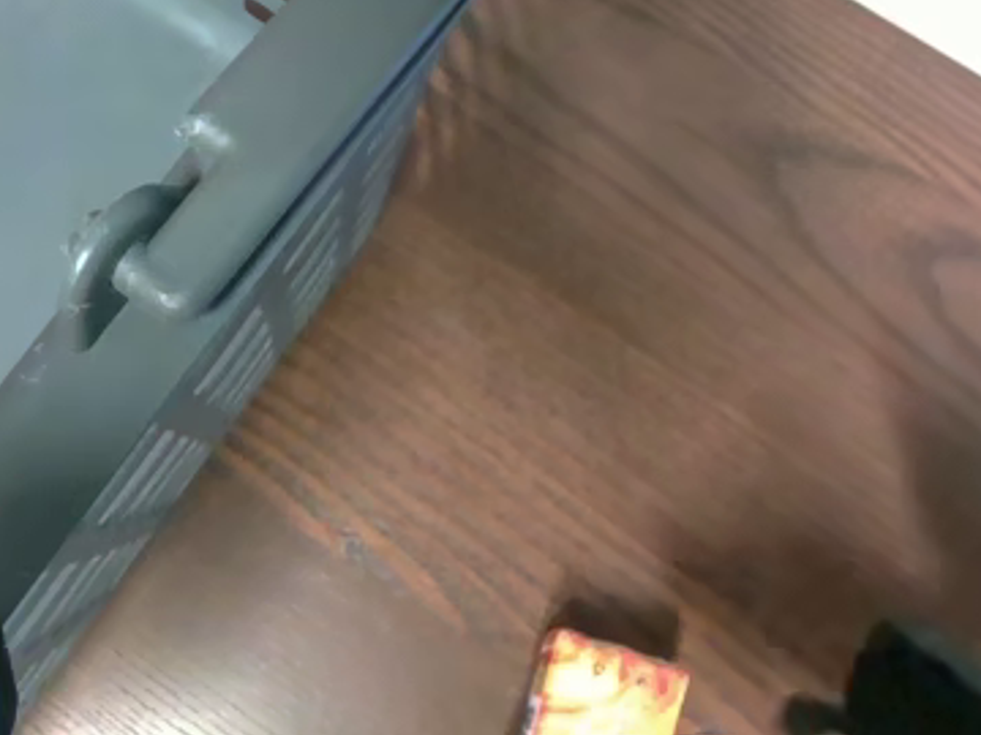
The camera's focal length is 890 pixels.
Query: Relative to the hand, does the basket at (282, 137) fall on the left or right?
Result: Left
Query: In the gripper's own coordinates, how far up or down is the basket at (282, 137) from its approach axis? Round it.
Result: Up 4 centimetres
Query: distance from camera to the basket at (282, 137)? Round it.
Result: 17 centimetres
